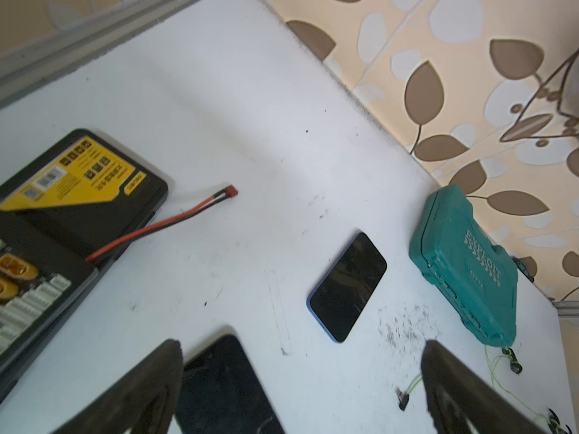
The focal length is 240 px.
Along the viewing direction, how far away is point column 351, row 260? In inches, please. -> 13.7 in
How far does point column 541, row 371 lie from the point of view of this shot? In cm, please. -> 51.8 cm
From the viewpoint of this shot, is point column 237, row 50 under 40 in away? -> yes
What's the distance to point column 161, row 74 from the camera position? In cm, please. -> 30.8 cm
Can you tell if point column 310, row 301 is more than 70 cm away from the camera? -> no
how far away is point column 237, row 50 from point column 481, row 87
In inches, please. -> 16.6 in
